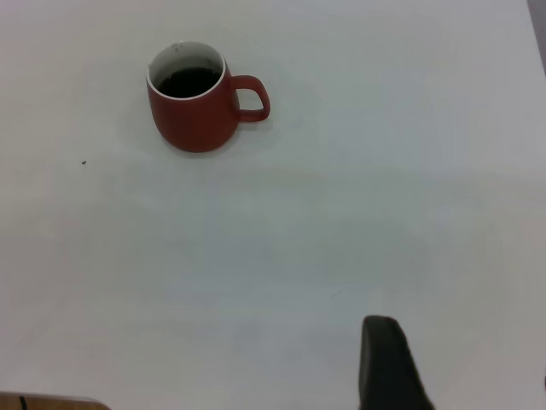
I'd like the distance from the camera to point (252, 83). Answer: 22.0 in
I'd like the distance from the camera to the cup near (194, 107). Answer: 20.2 in
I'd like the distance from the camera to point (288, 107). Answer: 24.1 in
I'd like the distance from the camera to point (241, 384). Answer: 18.0 in
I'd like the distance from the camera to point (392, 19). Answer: 27.0 in
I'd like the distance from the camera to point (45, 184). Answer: 22.1 in
